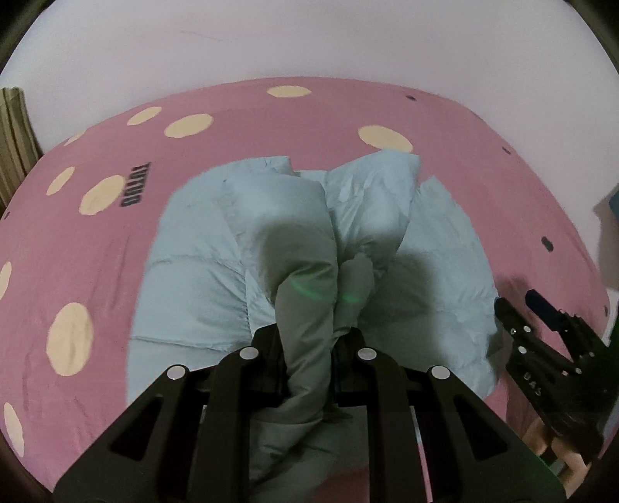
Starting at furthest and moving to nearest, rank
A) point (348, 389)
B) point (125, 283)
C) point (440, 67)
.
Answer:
point (440, 67) > point (125, 283) > point (348, 389)

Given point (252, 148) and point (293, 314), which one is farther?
point (252, 148)

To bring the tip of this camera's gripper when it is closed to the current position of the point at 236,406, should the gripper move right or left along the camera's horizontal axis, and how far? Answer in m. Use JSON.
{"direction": "left", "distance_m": 0.020}

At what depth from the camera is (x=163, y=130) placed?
0.39m

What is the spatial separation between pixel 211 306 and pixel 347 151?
329 mm

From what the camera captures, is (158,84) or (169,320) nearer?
(169,320)

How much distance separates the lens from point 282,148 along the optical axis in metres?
0.36

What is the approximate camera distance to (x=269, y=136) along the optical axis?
37.8cm

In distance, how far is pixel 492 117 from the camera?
25.23 inches

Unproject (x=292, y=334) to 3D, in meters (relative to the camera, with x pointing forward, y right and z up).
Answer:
(0.080, -0.006, -0.029)

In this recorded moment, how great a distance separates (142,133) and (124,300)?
1.373 ft

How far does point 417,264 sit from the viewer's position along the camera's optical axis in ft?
0.62

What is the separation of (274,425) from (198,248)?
12.3 centimetres

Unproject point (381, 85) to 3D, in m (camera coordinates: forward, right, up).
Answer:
(0.625, 0.236, 0.554)

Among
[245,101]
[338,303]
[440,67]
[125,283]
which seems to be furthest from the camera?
[440,67]

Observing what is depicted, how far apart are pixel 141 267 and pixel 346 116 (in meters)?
0.47

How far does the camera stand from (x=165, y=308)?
12.7 cm

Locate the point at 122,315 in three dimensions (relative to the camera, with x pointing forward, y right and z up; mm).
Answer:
(188, -199, -67)

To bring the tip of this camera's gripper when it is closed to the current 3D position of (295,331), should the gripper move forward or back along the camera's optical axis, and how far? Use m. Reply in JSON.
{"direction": "back", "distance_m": 0.050}

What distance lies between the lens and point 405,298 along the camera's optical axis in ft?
0.55

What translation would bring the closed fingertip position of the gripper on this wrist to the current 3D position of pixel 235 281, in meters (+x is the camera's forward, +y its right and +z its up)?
(0.016, -0.048, 0.016)

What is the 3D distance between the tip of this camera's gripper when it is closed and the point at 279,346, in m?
0.05

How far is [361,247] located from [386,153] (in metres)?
0.09

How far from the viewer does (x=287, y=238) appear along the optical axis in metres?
0.09

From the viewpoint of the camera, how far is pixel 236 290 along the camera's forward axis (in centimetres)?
14.4

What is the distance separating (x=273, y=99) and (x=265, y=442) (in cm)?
59.9

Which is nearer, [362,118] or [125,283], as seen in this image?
[125,283]
